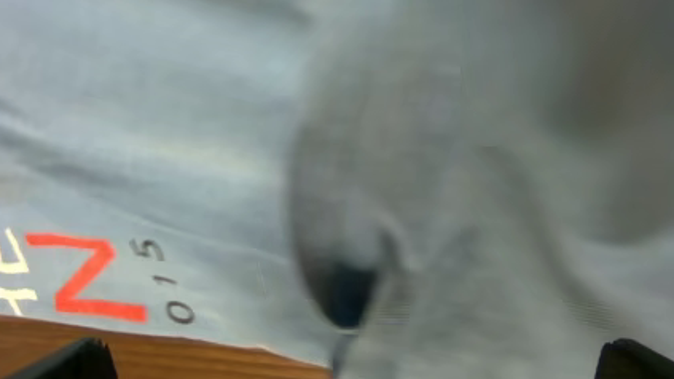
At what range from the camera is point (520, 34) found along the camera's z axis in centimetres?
13.4

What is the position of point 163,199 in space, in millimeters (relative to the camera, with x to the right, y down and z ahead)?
(-62, 4, 186)

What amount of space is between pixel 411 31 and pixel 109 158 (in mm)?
116

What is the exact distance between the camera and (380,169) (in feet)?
0.52

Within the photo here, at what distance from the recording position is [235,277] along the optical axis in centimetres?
19.4

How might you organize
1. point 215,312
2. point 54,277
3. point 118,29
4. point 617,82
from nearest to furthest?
point 617,82 → point 118,29 → point 215,312 → point 54,277

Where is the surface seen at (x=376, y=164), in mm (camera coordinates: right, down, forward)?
(12, -8, 159)

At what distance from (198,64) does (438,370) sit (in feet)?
0.43

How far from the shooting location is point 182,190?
0.18m

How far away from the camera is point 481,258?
16.3 centimetres

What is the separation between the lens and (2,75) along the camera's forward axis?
18.5cm

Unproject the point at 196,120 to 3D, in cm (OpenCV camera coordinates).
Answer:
(-4.6, -2.3, 17.0)

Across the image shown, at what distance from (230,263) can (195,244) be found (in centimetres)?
1.4

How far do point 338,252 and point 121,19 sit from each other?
0.332ft

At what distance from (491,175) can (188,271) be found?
118mm

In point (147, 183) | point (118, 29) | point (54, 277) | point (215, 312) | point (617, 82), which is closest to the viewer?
point (617, 82)

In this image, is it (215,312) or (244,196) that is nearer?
(244,196)

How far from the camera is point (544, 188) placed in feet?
0.49

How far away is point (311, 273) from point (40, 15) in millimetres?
123

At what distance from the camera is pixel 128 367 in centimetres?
26.2

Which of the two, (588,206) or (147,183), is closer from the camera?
(588,206)

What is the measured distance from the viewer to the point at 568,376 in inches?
6.81

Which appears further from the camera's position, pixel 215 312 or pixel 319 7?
pixel 215 312
